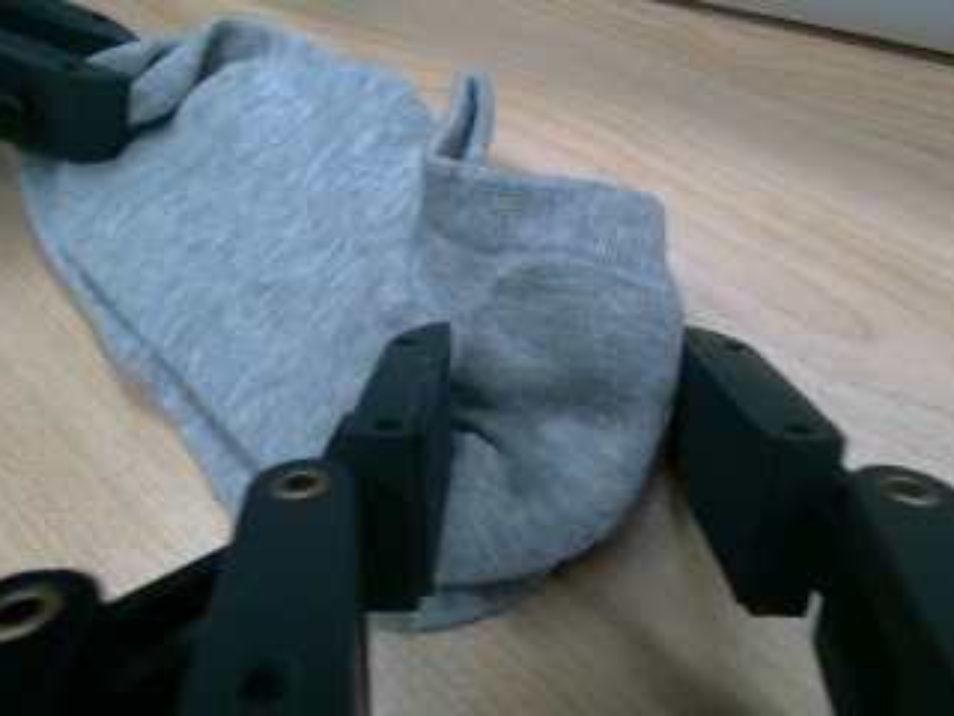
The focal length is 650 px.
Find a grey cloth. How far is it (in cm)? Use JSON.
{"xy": [296, 225], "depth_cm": 12.9}
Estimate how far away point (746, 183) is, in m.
0.14
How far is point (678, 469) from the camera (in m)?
0.09
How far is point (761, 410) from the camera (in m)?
0.07
